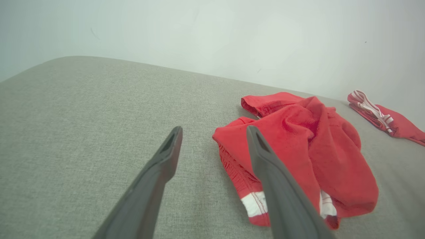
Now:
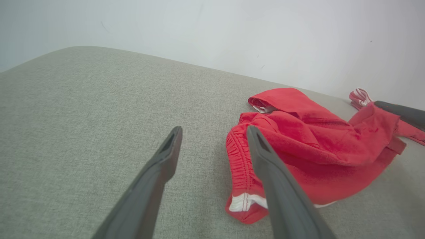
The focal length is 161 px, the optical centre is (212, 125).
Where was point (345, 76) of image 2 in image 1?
[340, 77]
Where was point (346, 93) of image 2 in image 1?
[344, 95]
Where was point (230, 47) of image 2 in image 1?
[226, 51]
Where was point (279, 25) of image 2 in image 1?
[274, 28]
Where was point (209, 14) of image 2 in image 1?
[204, 19]
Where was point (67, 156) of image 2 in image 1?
[64, 191]
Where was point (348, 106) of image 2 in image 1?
[346, 108]
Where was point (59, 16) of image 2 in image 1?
[47, 25]
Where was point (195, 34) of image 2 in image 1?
[190, 40]
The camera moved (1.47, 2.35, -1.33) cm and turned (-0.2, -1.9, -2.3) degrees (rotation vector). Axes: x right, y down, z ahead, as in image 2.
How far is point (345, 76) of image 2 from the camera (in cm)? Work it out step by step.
Same point in image 1: (340, 77)
Lens distortion: too large to triangulate
Depth ≈ 68.1 cm
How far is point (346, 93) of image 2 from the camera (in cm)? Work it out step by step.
Same point in image 1: (344, 95)
Lens distortion: too large to triangulate
Depth ≈ 72.9 cm
